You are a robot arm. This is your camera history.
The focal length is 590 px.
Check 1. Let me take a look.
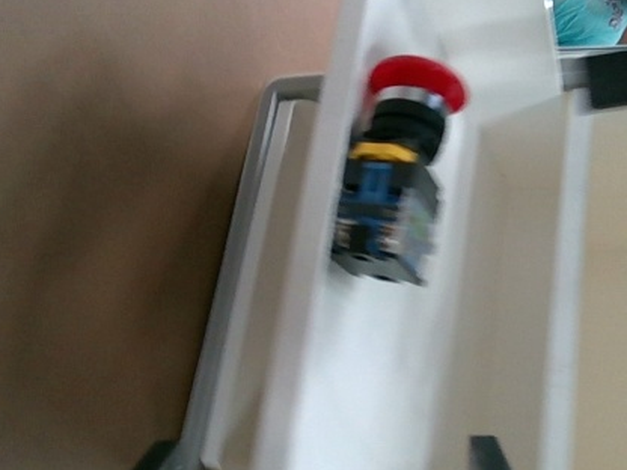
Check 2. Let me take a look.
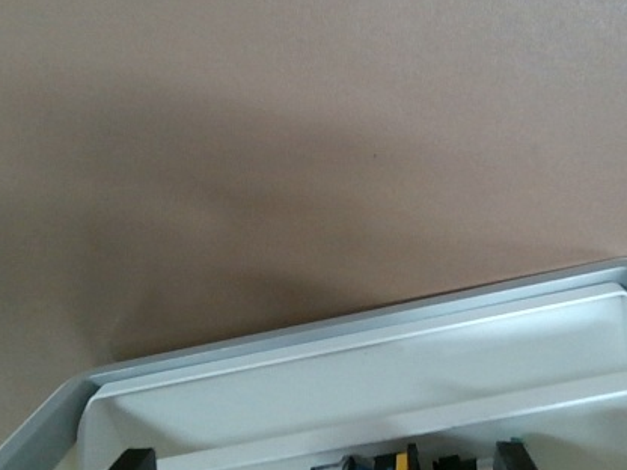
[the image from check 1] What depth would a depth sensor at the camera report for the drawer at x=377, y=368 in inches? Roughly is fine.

11 inches

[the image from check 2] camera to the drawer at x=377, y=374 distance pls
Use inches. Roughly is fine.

10 inches

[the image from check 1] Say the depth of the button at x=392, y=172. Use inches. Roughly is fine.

8 inches

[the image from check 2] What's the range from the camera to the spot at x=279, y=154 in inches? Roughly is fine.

10 inches

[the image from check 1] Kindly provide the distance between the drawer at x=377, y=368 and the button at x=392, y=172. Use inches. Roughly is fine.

4 inches

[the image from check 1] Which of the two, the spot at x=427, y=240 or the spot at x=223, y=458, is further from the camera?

the spot at x=223, y=458

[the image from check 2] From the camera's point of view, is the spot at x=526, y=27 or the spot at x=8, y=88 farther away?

the spot at x=8, y=88

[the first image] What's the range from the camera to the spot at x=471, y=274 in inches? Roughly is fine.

14 inches

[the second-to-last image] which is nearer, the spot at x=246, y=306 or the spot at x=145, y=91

the spot at x=145, y=91

